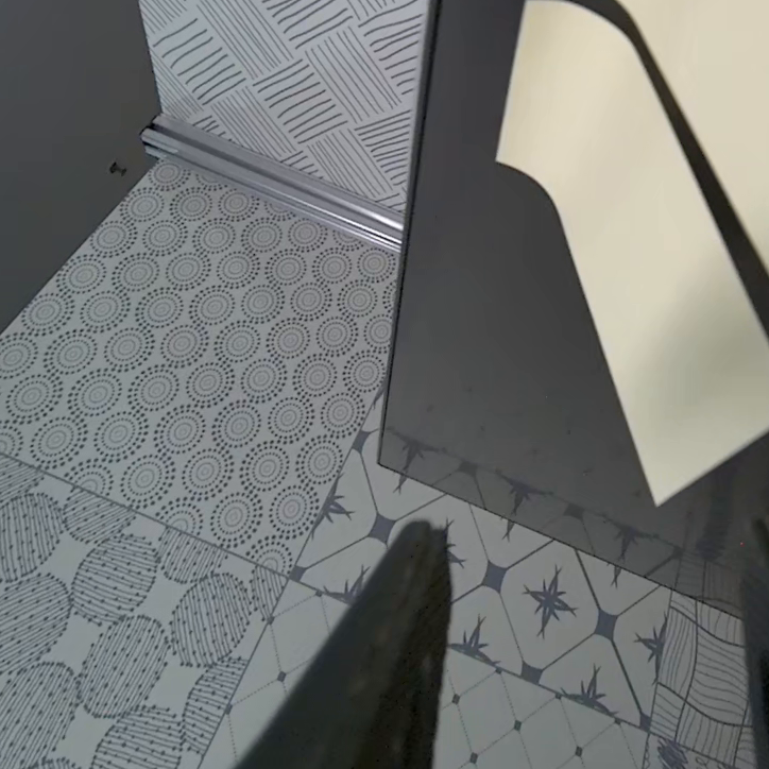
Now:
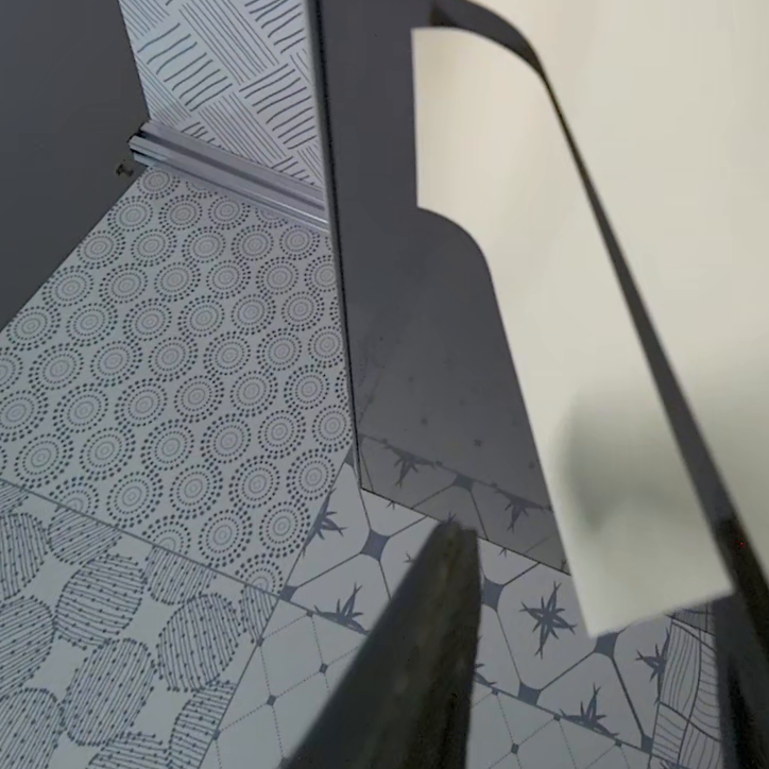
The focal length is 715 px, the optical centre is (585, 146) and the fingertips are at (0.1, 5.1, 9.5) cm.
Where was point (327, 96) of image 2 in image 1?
[435, 54]
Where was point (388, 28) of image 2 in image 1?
out of view
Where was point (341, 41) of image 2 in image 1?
[458, 5]
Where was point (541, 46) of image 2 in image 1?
[638, 14]
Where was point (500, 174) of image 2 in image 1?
[580, 132]
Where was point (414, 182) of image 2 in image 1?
[497, 138]
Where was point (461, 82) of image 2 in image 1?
[556, 46]
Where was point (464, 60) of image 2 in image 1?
[562, 26]
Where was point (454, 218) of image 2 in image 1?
[529, 172]
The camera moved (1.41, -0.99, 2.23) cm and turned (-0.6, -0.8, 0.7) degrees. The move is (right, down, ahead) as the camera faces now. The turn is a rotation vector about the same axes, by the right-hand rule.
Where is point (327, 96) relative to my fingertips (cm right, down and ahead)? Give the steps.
Same point in image 1: (435, 54)
Lens distortion: small
Without the rotation = (435, 54) rotated by (0.6, 0.8, -0.7) degrees = (444, 48)
Parallax in x = 444 − 327 = 117 px
Pixels from centre = 444 − 585 = -141 px
Depth = (focal length × move right − pixels from centre × move ahead) / parallax = (715 × 1.41 − (-141) × 2.23) / 117 = (1008.15 − (-314.43)) / 117 = 1322.58 / 117 = 11.3 cm
Right of the camera = (x − centre x) × depth / focal length = (327 − 585) × 11.3 / 715 = -4.1 cm
Down from the camera = (y − centre y) × depth / focal length = (96 − 146) × 11.3 / 715 = -0.8 cm
From the fingertips = (right, down, depth) − fingertips = (-4.1, -0.8, 11.3) − (0.1, 5.1, 9.5) = (-4.2, -5.9, 1.8) cm
Between the fingers? no
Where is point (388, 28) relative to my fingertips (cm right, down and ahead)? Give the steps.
Same point in image 1: out of view, so can't triangulate
Depth ≈ 9.8 cm
Right of the camera = (x − centre x) × depth / focal length = (388 − 585) × 9.8 / 715 = -2.7 cm
Down from the camera = (y − centre y) × depth / focal length = (28 − 146) × 9.8 / 715 = -1.6 cm
From the fingertips = (right, down, depth) − fingertips = (-2.7, -1.6, 9.8) − (0.1, 5.1, 9.5) = (-2.8, -6.7, 0.3) cm
Between the fingers? no
